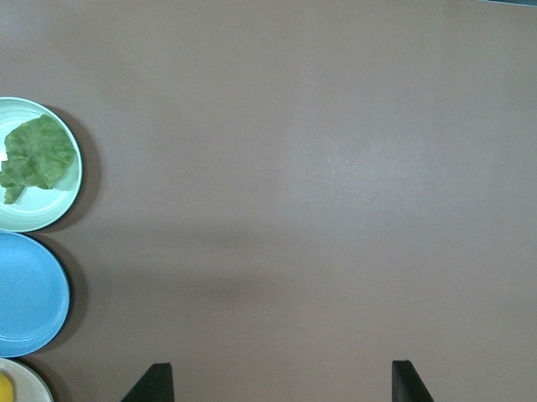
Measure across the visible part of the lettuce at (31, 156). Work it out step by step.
Physical span ≈ 9.7 cm
Opposite edges: (19, 126), (44, 188)
Span in the image = √((44 - 19)² + (188 - 126)²) = 67 px
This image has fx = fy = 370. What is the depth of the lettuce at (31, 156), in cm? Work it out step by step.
Distance from the camera = focal length × physical span / span in the image = 370 × 9.7 / 67 = 53.6 cm
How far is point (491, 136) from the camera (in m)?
0.583
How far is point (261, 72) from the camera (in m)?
0.565
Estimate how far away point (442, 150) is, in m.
0.583
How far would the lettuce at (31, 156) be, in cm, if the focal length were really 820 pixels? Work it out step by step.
Distance from the camera = focal length × physical span / span in the image = 820 × 9.7 / 67 = 118.7 cm
